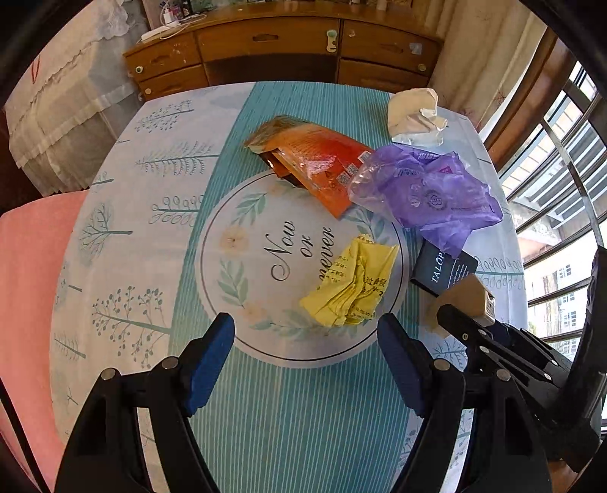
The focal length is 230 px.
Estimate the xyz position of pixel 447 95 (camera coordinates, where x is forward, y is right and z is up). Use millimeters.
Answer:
(470, 430, 479)

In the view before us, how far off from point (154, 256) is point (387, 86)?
2.920 ft

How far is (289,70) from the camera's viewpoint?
635mm

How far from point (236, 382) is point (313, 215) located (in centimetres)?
17.0

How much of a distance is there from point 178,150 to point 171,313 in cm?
21.5

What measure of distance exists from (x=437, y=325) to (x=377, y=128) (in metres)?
0.255

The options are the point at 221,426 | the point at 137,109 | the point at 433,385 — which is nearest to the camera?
the point at 433,385

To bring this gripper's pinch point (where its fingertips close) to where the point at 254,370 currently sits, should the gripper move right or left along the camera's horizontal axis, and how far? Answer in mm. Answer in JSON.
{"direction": "left", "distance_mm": 40}

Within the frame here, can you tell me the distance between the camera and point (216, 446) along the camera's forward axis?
0.150 meters

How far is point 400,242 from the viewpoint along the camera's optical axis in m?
0.217

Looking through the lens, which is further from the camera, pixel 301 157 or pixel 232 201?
pixel 232 201

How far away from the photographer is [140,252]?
0.213 metres

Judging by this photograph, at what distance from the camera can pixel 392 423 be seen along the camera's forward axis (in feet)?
0.522

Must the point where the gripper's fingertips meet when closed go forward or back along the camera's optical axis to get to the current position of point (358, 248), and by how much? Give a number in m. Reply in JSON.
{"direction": "forward", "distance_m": 0.033}

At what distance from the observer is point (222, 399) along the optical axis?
0.168 m

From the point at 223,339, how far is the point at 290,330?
0.313 feet

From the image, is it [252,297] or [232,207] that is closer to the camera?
[252,297]

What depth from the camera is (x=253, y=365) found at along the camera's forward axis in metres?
0.179

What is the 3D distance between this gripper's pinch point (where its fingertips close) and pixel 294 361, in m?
0.073

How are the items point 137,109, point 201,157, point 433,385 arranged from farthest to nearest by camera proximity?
point 137,109, point 201,157, point 433,385

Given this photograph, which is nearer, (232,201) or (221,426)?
(221,426)

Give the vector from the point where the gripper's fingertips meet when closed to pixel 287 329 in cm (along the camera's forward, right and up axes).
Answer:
(5.9, -1.2, -2.7)

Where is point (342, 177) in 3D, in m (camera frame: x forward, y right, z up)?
(0.215, 0.039, 0.077)

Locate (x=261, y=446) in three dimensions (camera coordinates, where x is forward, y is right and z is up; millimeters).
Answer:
(153, -36, -167)

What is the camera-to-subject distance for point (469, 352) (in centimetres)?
10.8

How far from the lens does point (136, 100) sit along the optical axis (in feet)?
2.262

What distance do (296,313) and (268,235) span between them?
77 mm
